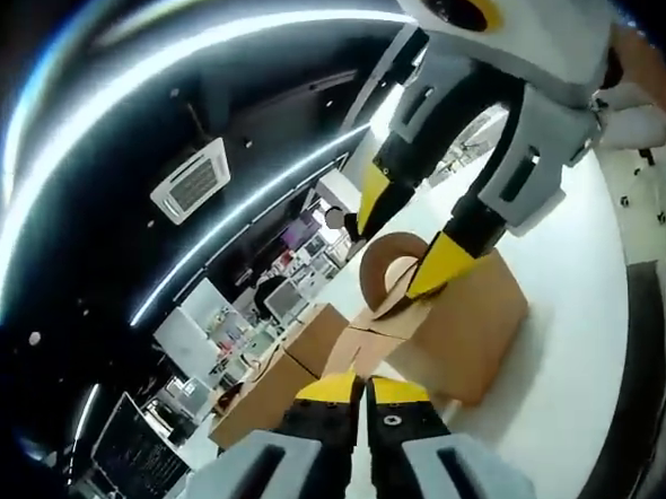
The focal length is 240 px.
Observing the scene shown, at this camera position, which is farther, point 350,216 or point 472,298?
point 350,216

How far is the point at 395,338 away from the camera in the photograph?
0.120m

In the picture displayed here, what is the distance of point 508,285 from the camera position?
0.439 ft

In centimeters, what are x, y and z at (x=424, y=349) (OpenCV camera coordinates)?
(4.9, 5.3, 11.3)

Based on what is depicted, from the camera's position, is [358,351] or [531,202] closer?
[531,202]

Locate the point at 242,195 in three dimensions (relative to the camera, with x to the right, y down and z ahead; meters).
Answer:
(-1.605, -0.951, 3.906)

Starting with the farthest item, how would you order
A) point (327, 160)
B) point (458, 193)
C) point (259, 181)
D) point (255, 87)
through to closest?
point (327, 160), point (259, 181), point (255, 87), point (458, 193)

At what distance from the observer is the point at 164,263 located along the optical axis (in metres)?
3.193

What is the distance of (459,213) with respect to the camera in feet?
0.304

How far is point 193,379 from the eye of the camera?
6.686ft

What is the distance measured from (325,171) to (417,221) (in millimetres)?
5156

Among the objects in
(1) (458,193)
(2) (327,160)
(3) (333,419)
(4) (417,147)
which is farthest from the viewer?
(2) (327,160)

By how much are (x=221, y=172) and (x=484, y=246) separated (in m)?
2.979

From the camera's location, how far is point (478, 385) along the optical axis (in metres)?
0.117

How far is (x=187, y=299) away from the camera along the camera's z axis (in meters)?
3.757

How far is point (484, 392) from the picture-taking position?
0.116m

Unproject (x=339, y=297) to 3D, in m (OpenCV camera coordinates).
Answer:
(0.019, 0.156, 0.763)

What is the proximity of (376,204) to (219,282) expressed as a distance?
6.133 m

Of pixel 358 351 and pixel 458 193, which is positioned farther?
pixel 458 193

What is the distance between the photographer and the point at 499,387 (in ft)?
0.358

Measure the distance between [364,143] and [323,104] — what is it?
73.71 inches

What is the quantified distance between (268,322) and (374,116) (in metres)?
4.597

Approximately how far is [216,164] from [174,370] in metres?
4.566
